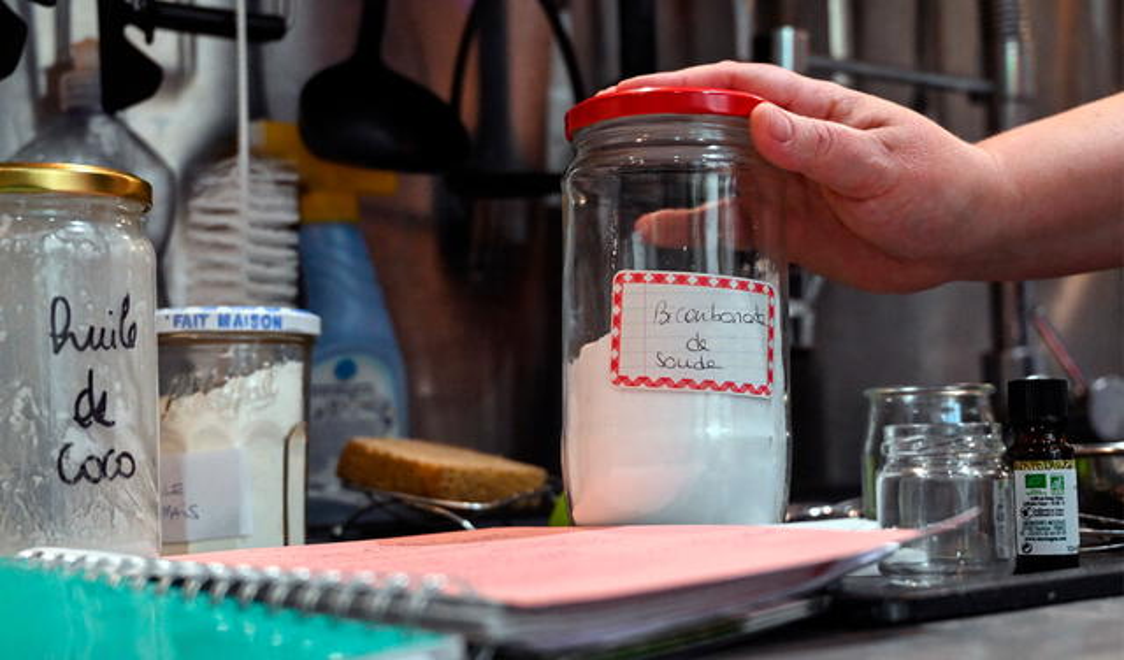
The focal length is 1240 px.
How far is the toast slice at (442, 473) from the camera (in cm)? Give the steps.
Edges: (339, 457), (545, 484)
Physical size ≈ 15.9 cm
Size in pixels = √((545 - 339)² + (484 - 457)²) = 208 px
Distance from the camera = focal length × physical size / size in pixels = 1240 × 15.9 / 208 = 94.8 cm
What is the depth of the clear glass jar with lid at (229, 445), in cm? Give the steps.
Edges: (238, 306), (238, 548)
Physical size ≈ 14.1 cm
Size in pixels = 548 - 306 = 242 px
Distance from the camera = focal length × physical size / size in pixels = 1240 × 14.1 / 242 = 72.2 cm
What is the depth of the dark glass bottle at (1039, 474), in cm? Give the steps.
Edges: (1035, 377), (1049, 570)
Physical size ≈ 9.1 cm
Size in pixels = √((1049 - 1035)² + (570 - 377)²) = 194 px
Distance from the camera = focal length × physical size / size in pixels = 1240 × 9.1 / 194 = 58.2 cm
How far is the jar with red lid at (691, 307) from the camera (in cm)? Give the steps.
Edges: (677, 87), (674, 524)
Physical size ≈ 21.7 cm
Size in pixels = √((677 - 674)² + (524 - 87)²) = 437 px
Distance from the camera = focal length × physical size / size in pixels = 1240 × 21.7 / 437 = 61.6 cm
